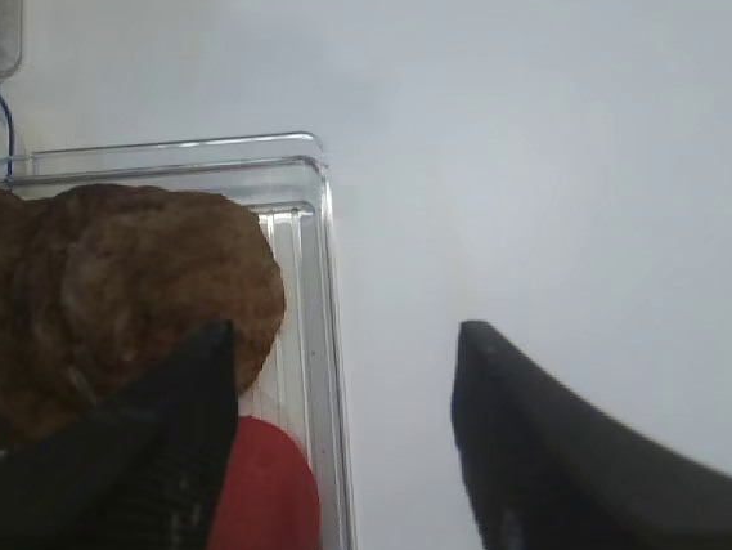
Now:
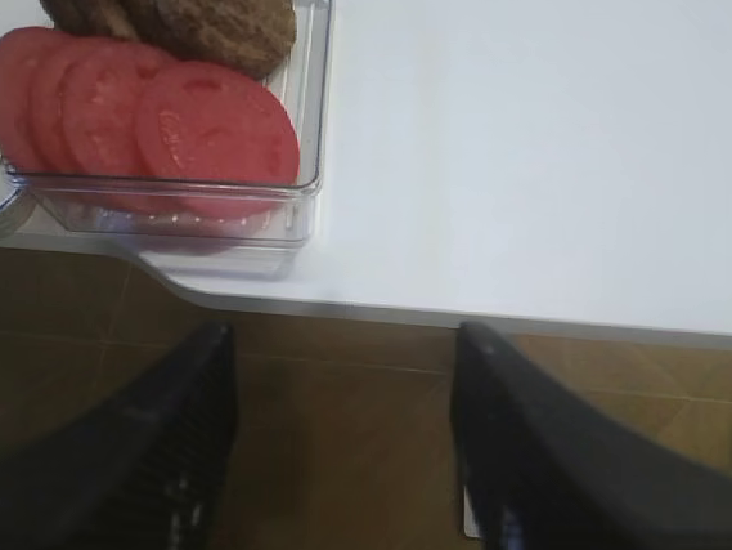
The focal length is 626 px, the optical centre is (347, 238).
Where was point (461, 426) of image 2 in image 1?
on the gripper
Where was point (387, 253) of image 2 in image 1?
out of view
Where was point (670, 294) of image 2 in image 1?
out of view
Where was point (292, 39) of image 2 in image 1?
[282, 309]
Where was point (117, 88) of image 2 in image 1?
hidden
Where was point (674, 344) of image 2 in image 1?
out of view
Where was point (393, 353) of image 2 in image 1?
hidden
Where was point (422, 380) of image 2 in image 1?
hidden
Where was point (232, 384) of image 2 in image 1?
on the gripper
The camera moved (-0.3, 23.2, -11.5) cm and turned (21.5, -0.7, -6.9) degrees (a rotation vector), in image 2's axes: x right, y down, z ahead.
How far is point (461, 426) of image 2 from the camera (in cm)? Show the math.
Match in image 1: it moves with the camera, so can't triangulate
Depth by eye: about 11.3 cm
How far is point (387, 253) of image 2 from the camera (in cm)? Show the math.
Match in image 1: out of view, so can't triangulate
Depth by eye: about 29.8 cm
